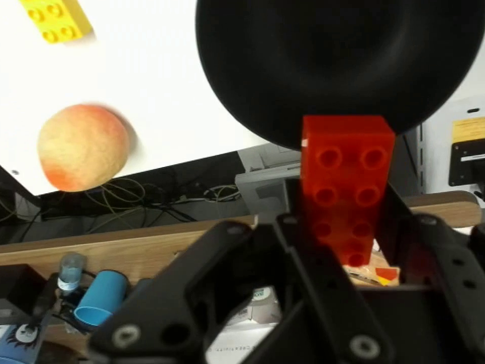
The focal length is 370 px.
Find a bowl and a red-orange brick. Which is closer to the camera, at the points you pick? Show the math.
Bowl: at (257, 76), depth ≈ 28.1 cm
Red-orange brick: at (343, 167), depth ≈ 14.1 cm
Comparison: 14.1 < 28.1
Closer to the camera: red-orange brick
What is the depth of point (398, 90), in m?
0.278
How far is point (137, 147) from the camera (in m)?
0.383
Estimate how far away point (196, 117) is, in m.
0.350
